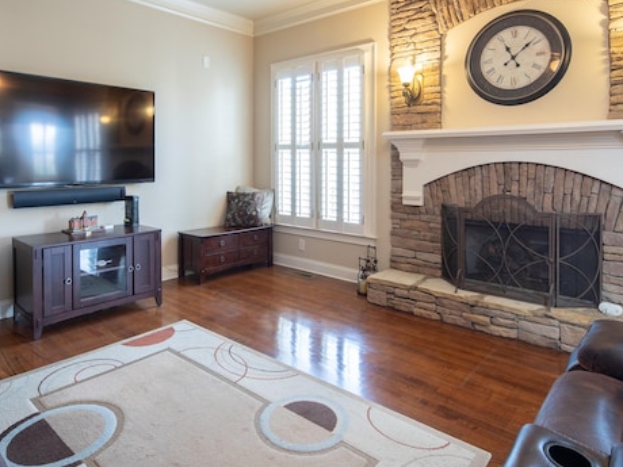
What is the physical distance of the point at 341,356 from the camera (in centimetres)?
306

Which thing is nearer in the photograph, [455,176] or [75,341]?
[75,341]

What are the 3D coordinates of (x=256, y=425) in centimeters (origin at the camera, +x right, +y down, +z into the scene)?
(-28, 95, 220)

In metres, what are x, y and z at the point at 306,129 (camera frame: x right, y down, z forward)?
(-0.07, -1.21, 5.08)

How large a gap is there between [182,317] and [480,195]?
2.74 metres

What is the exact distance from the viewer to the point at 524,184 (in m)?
3.69

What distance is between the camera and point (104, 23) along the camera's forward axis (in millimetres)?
3903

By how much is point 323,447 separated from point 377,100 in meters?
3.41

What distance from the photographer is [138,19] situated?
4185 millimetres

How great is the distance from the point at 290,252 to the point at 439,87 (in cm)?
252

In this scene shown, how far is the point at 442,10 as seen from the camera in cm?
397

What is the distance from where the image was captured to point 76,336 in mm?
3185

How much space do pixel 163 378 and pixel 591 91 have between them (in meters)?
3.57

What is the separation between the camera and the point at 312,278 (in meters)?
5.03

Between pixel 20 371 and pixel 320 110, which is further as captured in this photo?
pixel 320 110

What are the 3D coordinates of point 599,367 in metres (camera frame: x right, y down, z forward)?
(1.06, 0.49, 1.77)

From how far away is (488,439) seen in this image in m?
2.22

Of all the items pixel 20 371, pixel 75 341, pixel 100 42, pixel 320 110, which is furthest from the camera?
pixel 320 110

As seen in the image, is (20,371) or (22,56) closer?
(20,371)

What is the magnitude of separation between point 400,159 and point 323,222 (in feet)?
3.94

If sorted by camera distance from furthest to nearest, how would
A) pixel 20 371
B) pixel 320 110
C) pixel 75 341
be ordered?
1. pixel 320 110
2. pixel 75 341
3. pixel 20 371

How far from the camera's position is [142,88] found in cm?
429

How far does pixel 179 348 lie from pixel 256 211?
2.49 metres
